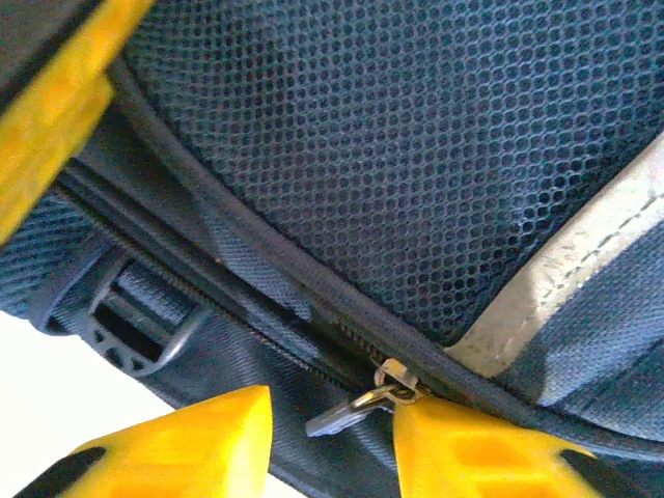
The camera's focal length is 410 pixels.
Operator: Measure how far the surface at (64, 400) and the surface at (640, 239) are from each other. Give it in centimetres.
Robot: 20.3 centimetres
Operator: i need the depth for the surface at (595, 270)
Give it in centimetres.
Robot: 7.1 centimetres
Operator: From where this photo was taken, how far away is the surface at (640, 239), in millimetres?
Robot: 68 millimetres
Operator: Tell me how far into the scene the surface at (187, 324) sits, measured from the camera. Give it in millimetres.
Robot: 121 millimetres
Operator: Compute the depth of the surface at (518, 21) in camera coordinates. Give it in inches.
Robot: 2.8 inches
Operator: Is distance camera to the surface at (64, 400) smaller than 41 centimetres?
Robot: yes
